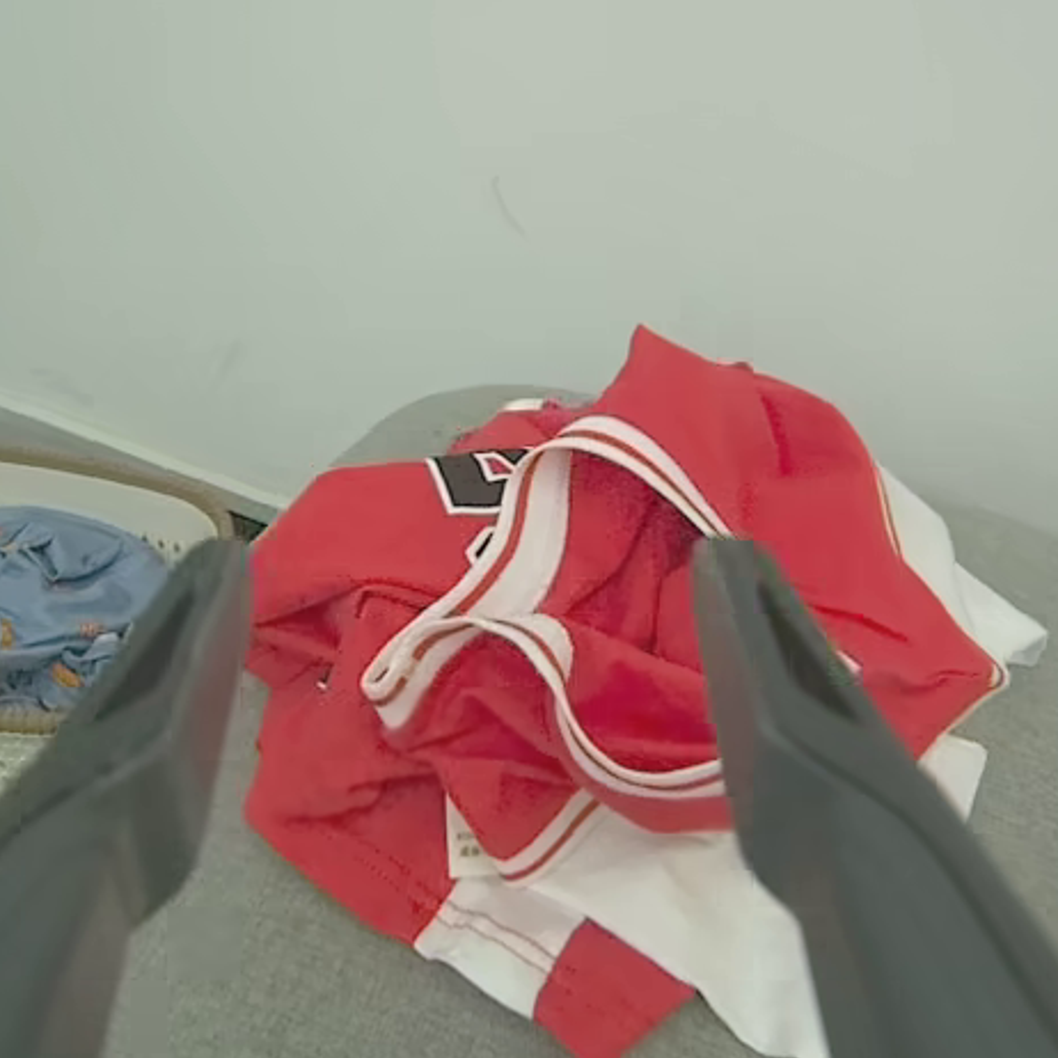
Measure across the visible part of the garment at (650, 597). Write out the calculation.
Real size ≈ 19.7 cm
Edge pixels: (462, 972), (761, 379)
Apparent size = √((761 − 462)² + (972 − 379)²) = 664 px
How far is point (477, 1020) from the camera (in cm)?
27.9
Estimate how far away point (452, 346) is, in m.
0.739
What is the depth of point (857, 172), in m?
0.584
